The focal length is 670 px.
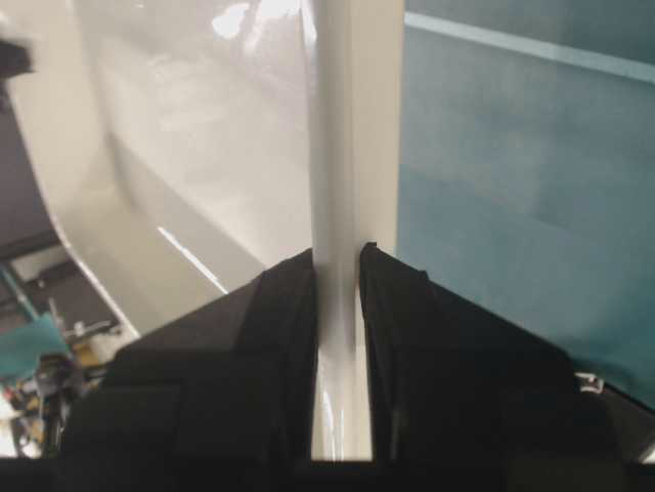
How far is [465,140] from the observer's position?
2.194 ft

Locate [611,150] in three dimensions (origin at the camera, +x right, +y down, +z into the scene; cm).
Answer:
(22.5, -8.9, 54.0)

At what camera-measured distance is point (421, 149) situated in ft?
2.382

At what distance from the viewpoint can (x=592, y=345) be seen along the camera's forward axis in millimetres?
633

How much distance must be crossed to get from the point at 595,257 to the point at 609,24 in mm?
196

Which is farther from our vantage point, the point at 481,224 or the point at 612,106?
the point at 481,224

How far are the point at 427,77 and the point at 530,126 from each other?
13.9 cm

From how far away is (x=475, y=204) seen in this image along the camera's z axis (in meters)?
0.690

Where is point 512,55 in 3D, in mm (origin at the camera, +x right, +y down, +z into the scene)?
(157, -178, 583)

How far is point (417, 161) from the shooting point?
0.737 meters

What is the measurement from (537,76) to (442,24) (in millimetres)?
119

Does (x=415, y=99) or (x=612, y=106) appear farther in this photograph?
(x=415, y=99)

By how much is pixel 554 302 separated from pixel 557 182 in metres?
0.124

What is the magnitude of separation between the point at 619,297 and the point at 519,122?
0.177 metres

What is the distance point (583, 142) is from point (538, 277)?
15.2 centimetres

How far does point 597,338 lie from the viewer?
62.5 cm

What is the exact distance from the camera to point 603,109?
0.537m

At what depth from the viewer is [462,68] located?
641 mm

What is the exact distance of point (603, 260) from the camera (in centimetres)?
58.8

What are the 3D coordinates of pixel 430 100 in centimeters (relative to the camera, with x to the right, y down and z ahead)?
(10.2, -16.4, 68.9)
